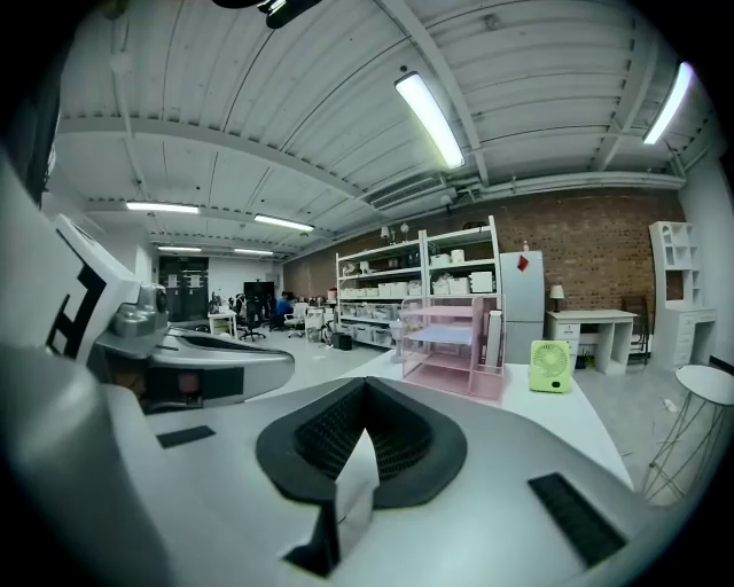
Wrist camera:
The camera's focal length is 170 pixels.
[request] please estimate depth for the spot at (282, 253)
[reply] 5.493 metres or so.
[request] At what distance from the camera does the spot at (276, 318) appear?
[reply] That's 5.132 metres.
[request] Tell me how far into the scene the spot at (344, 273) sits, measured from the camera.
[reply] 3.689 metres or so.
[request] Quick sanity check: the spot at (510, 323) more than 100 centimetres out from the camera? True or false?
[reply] True
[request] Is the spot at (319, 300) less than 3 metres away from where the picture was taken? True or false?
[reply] False
